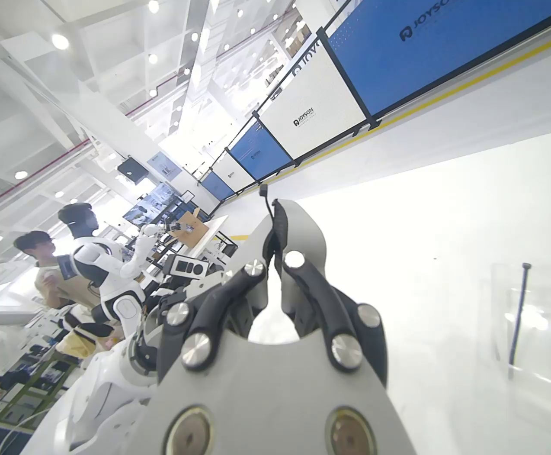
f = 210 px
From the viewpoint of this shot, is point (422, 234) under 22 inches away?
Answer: yes
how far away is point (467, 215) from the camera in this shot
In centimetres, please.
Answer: 27.5 centimetres
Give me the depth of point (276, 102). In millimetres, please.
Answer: 2579 millimetres
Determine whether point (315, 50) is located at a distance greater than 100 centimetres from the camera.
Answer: yes
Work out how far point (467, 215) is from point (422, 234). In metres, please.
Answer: 0.060 metres
